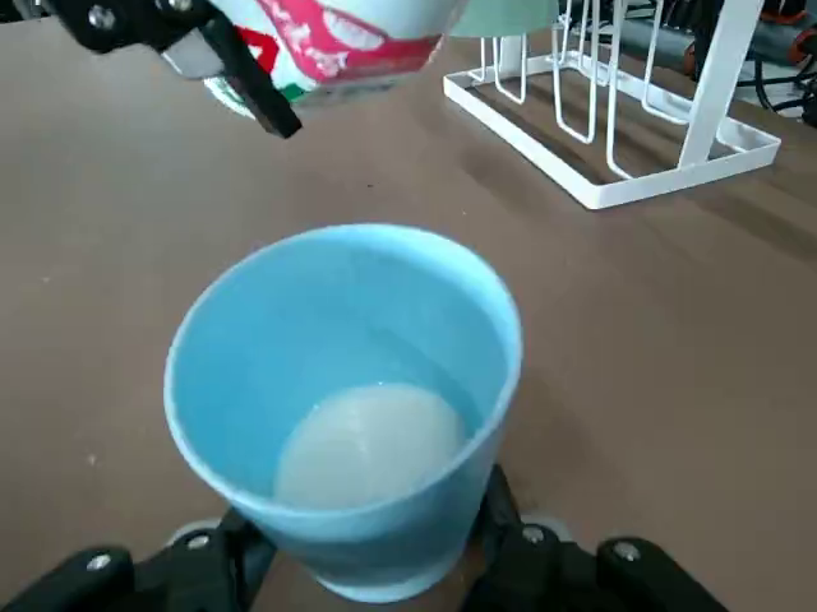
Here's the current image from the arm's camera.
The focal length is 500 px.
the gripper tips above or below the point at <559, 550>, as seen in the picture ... above
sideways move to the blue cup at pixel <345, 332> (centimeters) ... 1.1 left
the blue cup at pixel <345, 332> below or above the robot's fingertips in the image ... above
